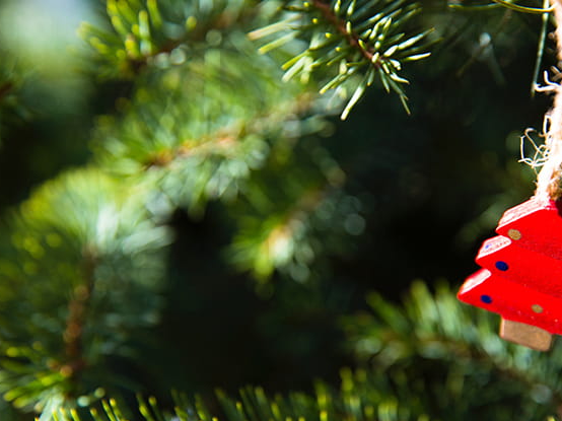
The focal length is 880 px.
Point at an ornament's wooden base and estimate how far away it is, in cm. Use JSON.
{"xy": [525, 335], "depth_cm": 26.7}
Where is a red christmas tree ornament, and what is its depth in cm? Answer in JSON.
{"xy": [545, 275], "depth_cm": 24.6}
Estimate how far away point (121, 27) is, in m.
0.29
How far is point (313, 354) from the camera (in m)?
0.38
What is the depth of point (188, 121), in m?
0.33
